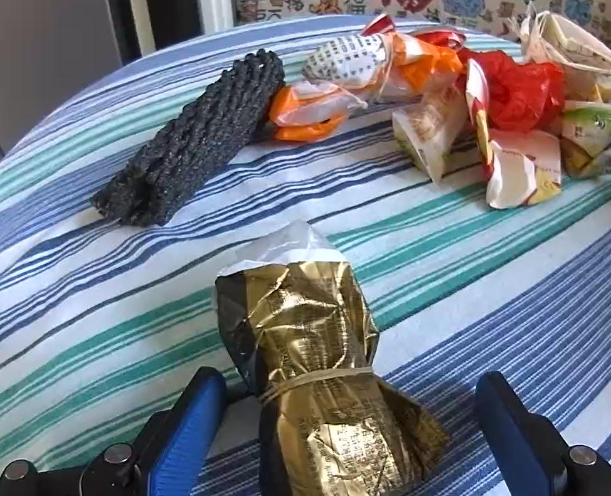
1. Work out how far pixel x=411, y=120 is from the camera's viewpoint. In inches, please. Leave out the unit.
6.6
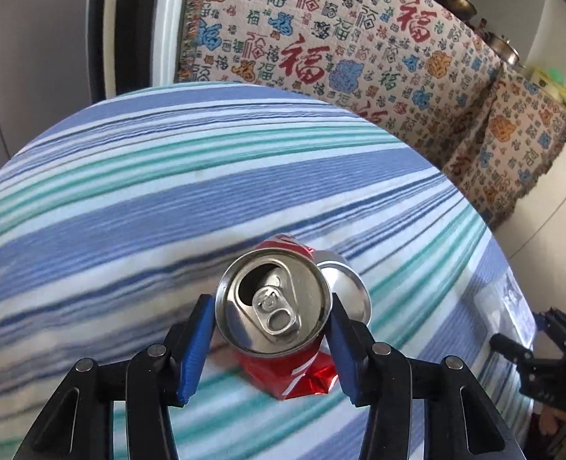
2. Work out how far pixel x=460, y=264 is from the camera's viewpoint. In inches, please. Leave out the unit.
8.7
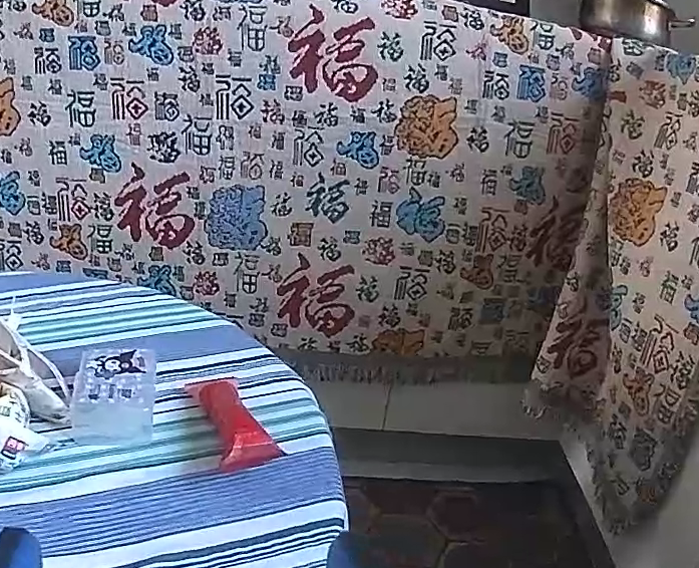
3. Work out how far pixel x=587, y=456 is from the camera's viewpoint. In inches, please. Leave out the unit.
36.0
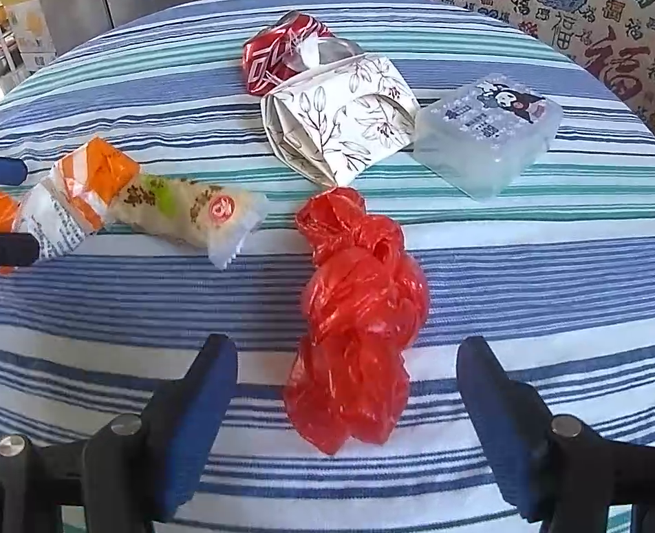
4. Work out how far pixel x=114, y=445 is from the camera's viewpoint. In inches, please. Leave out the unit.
2.7
